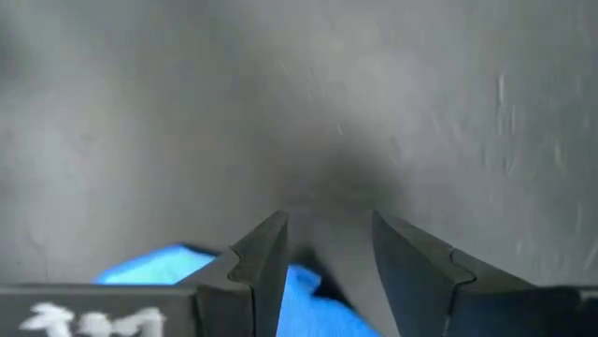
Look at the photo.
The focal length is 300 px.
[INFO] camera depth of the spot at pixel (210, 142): 19.4 centimeters.
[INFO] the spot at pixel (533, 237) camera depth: 16.3 centimeters.
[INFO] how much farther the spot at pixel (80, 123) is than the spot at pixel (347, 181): 3.1 centimeters.
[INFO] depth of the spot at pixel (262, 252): 7.2 centimeters.
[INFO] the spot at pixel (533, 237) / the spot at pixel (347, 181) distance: 10.5 centimeters.
